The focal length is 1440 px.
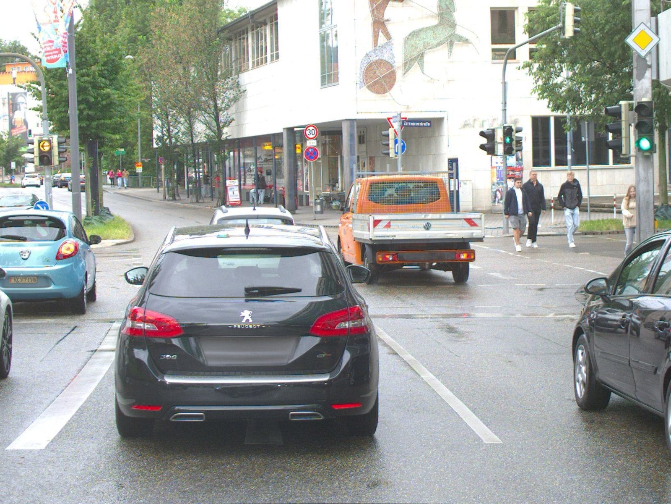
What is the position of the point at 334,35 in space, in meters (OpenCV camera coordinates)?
(-0.04, -8.65, 57.95)

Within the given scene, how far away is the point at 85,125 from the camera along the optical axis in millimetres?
45240

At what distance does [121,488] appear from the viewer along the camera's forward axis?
8.14 meters

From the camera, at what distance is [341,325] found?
29.5 feet

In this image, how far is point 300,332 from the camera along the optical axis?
29.2ft

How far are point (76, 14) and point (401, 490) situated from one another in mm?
37989

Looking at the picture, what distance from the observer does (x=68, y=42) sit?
44.7 metres

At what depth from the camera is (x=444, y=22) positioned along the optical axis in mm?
55404

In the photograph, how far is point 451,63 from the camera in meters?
55.6

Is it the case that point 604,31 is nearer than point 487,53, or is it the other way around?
point 604,31

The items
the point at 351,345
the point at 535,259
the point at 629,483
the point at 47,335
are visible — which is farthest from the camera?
the point at 535,259

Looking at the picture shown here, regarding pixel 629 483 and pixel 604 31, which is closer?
pixel 629 483

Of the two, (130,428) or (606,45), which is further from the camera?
(606,45)

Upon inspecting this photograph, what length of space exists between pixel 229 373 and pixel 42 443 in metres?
1.69

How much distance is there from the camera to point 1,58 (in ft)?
136

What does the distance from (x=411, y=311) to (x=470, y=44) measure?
120 ft

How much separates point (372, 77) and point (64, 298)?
35.8 metres

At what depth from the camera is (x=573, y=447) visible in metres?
9.68

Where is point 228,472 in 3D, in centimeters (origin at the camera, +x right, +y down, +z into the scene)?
(-66, 134, 878)

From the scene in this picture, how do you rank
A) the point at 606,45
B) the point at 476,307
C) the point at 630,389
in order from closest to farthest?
the point at 630,389 → the point at 476,307 → the point at 606,45

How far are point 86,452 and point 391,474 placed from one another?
82.5 inches

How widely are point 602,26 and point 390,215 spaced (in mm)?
19376

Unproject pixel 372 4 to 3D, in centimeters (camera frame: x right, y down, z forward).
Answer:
(139, -932, 5461)
